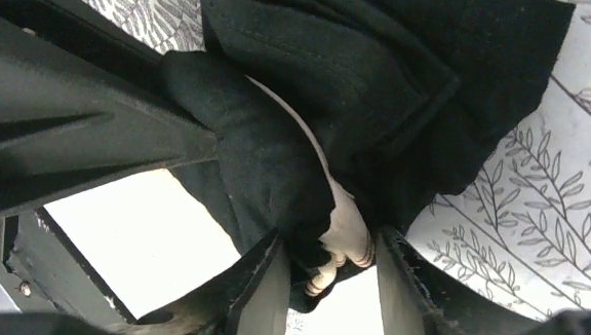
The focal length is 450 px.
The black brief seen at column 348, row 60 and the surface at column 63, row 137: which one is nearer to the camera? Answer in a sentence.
The black brief seen at column 348, row 60 is in front.
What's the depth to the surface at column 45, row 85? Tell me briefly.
About 0.13 m from the camera.
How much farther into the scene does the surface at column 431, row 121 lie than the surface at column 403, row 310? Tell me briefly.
0.03 m.
